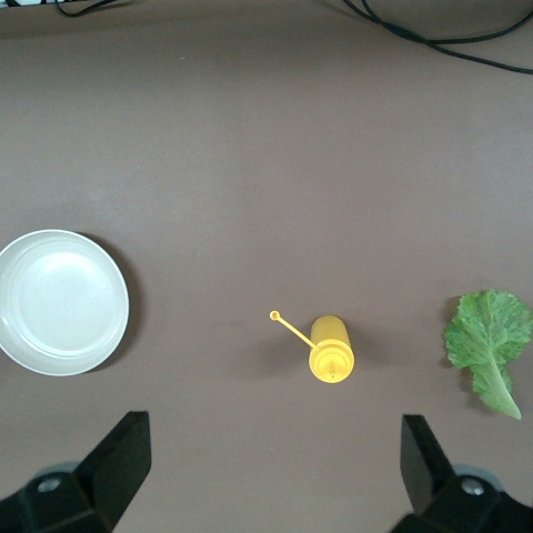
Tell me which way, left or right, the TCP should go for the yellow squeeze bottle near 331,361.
The answer is right.

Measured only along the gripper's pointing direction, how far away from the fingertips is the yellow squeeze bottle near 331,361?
Close to 0.272 m.

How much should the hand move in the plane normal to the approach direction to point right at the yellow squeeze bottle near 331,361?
It's 0.037 m right and 0.068 m down.

